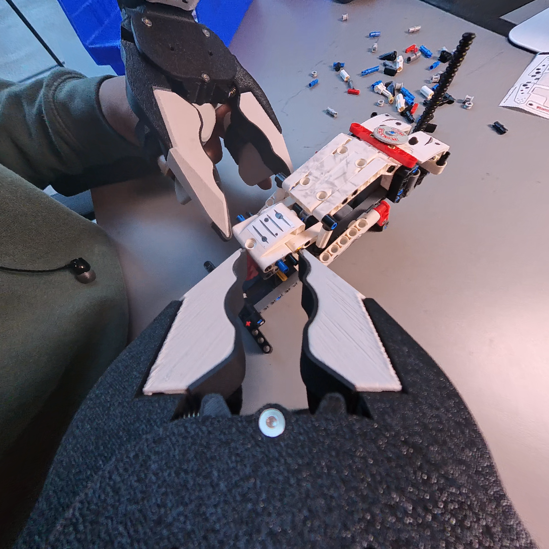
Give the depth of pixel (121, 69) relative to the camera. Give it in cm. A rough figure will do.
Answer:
It's about 37 cm away.
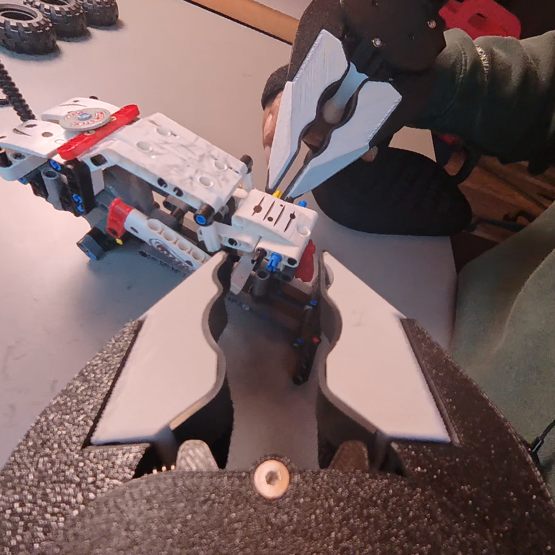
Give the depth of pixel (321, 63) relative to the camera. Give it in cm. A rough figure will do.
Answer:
It's about 19 cm away.
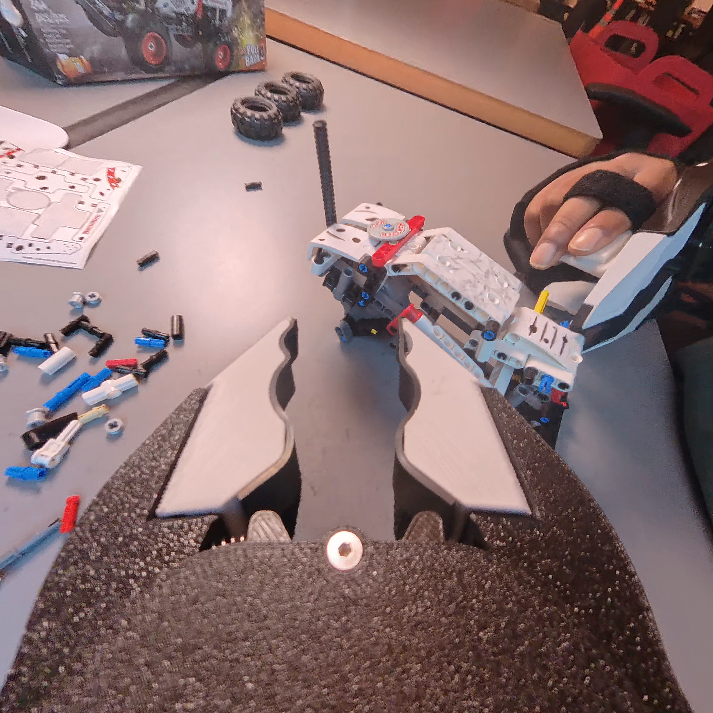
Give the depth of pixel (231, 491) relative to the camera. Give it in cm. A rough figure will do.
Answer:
It's about 6 cm away.
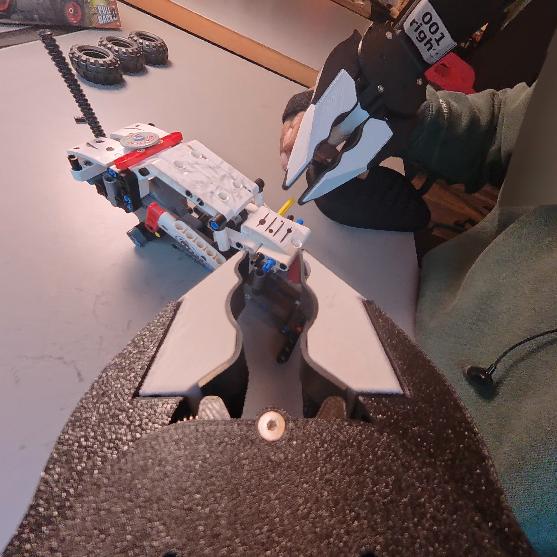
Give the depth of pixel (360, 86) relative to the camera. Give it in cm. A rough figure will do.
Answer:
It's about 19 cm away.
